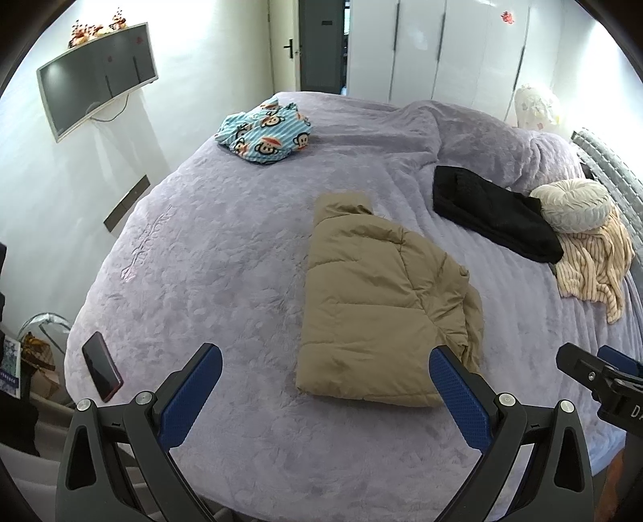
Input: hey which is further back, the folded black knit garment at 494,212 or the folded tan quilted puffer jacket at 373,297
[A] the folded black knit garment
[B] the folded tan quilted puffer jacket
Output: A
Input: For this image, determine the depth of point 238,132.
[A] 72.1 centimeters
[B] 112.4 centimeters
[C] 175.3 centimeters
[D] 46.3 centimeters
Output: A
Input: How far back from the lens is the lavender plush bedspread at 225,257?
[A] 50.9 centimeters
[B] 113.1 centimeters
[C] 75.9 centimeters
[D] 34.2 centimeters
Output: A
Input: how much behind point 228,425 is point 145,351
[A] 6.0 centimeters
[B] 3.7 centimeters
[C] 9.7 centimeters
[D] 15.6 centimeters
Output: A
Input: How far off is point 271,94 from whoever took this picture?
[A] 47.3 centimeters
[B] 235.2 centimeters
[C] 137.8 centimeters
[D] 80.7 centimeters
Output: B
